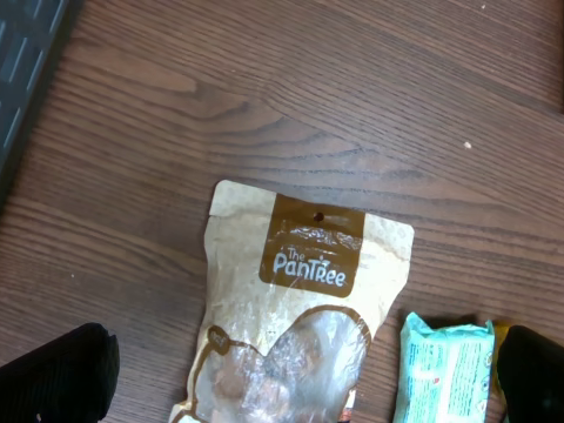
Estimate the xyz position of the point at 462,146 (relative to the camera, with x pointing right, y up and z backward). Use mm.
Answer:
(147, 53, -304)

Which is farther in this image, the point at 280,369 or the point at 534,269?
the point at 534,269

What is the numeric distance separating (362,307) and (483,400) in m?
0.127

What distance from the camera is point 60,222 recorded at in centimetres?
28.1

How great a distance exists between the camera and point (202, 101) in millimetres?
284

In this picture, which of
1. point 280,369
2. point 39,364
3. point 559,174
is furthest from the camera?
point 559,174

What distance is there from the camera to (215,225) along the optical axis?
0.920 ft

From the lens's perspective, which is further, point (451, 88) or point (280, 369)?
point (451, 88)

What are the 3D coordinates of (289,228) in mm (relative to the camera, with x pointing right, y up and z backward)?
(6, -12, -272)

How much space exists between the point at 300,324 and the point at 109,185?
0.560 ft

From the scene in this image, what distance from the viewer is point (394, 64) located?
29.5 cm

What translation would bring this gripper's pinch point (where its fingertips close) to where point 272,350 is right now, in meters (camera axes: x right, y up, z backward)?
(-0.009, -0.063, -0.170)

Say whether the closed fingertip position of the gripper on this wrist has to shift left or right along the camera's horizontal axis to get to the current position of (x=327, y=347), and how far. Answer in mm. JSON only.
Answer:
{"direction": "right", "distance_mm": 30}

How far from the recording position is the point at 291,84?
0.289 metres

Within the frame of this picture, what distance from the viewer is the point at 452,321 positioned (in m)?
0.314

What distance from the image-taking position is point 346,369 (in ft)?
0.938

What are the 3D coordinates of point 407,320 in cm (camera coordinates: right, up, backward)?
(9.8, -8.5, -29.5)

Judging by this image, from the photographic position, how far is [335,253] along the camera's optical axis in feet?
0.897

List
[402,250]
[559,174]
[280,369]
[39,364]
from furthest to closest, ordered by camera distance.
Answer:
[559,174] → [402,250] → [280,369] → [39,364]

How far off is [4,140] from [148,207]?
95 millimetres

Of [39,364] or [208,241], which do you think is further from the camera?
[208,241]

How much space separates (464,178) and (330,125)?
0.391 feet

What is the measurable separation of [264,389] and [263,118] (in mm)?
197

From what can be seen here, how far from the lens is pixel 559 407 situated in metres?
0.071

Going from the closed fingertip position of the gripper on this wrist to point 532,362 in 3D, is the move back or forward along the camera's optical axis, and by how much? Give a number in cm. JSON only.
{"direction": "back", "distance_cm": 1.7}

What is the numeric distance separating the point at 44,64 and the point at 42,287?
156 millimetres

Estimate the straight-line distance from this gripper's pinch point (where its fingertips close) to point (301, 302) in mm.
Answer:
175
